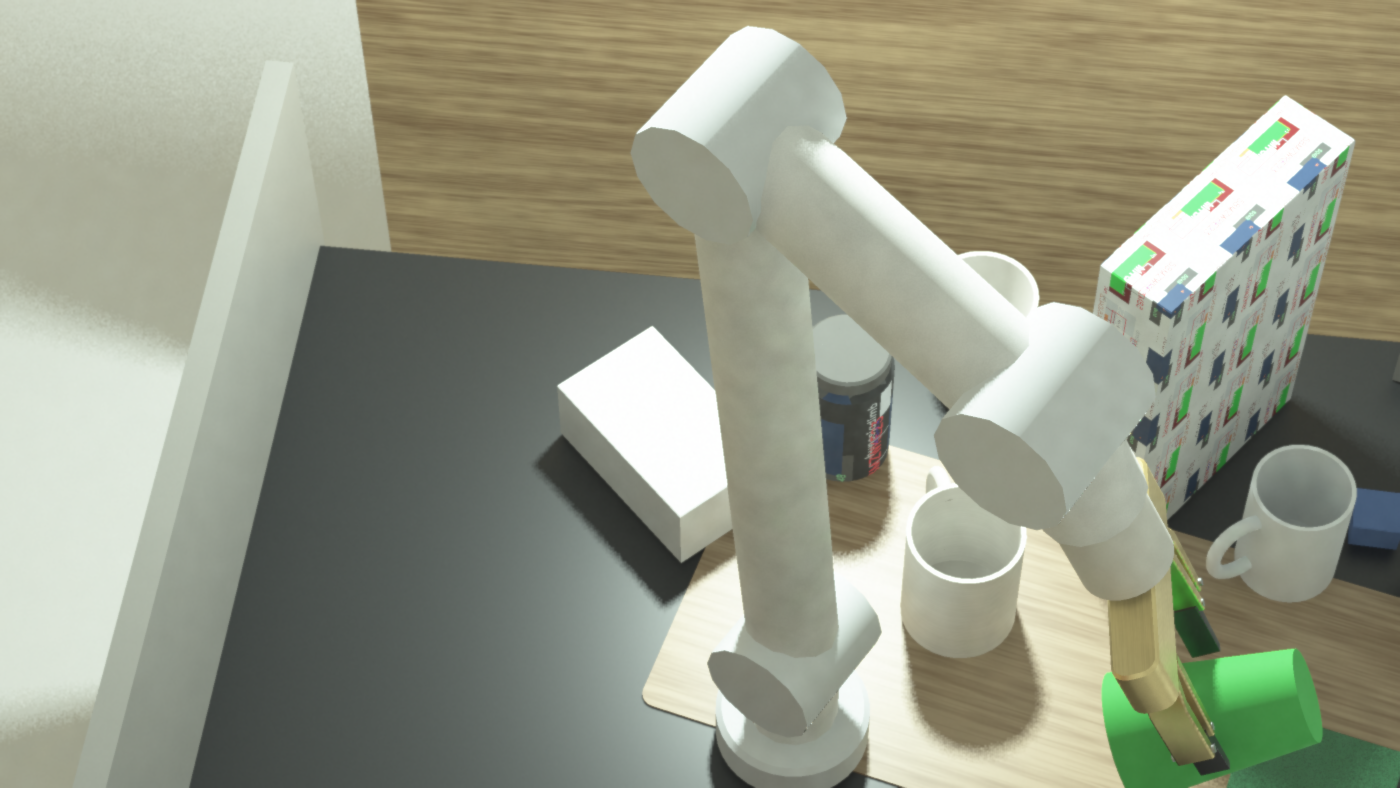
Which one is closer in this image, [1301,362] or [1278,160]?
[1278,160]

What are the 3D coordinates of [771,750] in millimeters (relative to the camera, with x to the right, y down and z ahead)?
(47, 236, 2060)

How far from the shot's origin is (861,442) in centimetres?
218.2

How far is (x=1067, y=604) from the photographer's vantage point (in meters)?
2.17

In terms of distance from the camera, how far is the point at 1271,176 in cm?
201.1

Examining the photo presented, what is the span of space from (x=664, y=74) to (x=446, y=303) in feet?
1.08

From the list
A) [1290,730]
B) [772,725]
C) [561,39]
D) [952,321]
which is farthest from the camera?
[561,39]

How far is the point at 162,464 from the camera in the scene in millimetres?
2006

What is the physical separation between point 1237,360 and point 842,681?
36.0cm

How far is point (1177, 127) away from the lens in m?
2.51

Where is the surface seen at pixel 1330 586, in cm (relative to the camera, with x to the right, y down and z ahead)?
(44.0, 13.4, 217.2)

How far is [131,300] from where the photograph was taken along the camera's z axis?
309.4cm

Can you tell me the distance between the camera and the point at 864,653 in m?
2.02

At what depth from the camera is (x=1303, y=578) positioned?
2140 millimetres

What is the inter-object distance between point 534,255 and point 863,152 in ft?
1.11

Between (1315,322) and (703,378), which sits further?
(1315,322)

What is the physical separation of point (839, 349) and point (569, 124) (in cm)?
53.8
